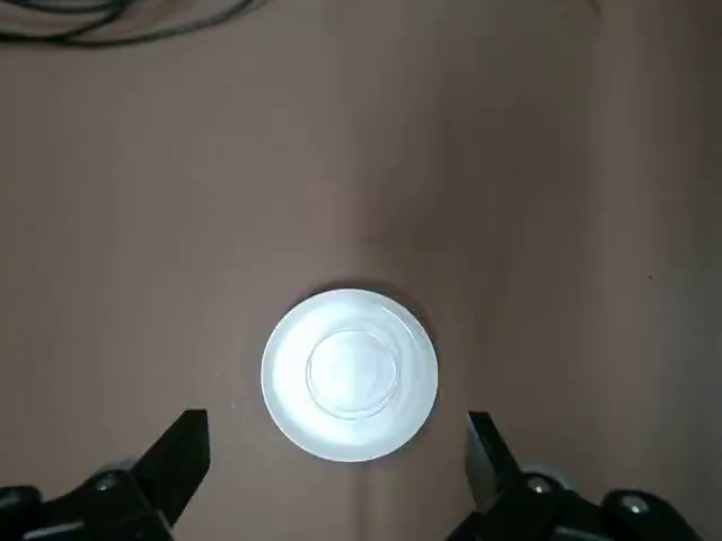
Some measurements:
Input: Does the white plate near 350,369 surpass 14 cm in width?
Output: Yes
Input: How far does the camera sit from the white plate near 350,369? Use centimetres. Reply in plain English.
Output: The distance from the camera to the white plate near 350,369 is 47.4 cm.
